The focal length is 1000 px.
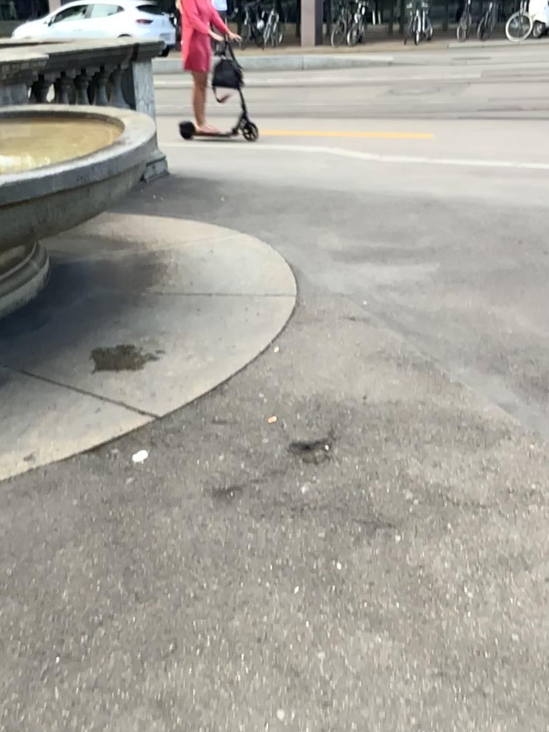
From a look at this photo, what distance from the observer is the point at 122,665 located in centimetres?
236

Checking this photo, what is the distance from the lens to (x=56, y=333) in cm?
441

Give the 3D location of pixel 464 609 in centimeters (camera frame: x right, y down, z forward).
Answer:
(47, 61, 254)

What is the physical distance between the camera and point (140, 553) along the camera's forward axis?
2.81m

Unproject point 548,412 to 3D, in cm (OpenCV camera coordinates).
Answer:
(99, 17, 364)

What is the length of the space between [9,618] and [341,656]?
831 mm

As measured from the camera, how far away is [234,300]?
15.9ft

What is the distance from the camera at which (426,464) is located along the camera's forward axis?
3.30 meters

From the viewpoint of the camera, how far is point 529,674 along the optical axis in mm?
2305

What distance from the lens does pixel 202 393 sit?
383 cm

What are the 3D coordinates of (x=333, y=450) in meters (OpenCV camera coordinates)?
(0.20, 0.28, 3.40)

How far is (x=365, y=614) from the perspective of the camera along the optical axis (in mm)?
2534

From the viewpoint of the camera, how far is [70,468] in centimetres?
327
